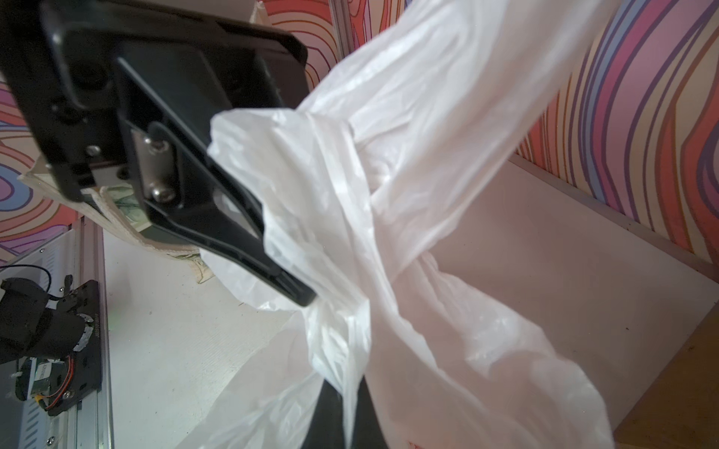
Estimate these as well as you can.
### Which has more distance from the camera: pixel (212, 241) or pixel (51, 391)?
Pixel (51, 391).

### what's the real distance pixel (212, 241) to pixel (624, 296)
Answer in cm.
44.1 centimetres.

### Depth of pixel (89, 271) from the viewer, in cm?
49.2 centimetres.

